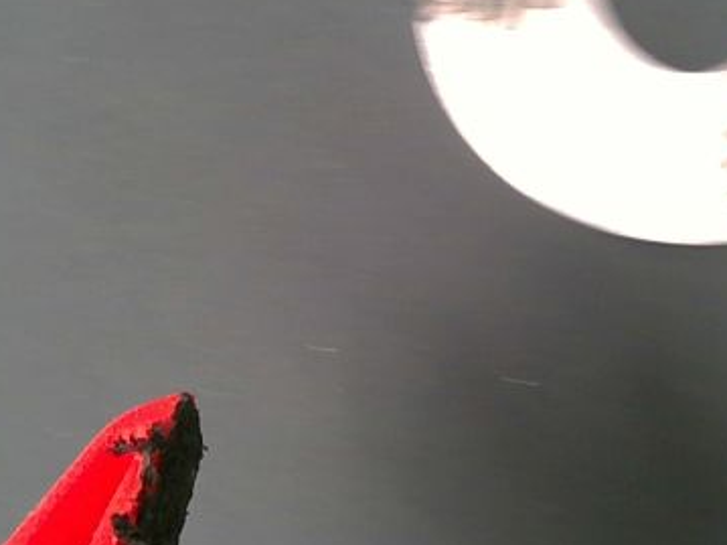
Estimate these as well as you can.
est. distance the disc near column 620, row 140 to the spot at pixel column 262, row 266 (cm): 10
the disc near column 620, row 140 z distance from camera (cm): 20
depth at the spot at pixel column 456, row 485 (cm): 21
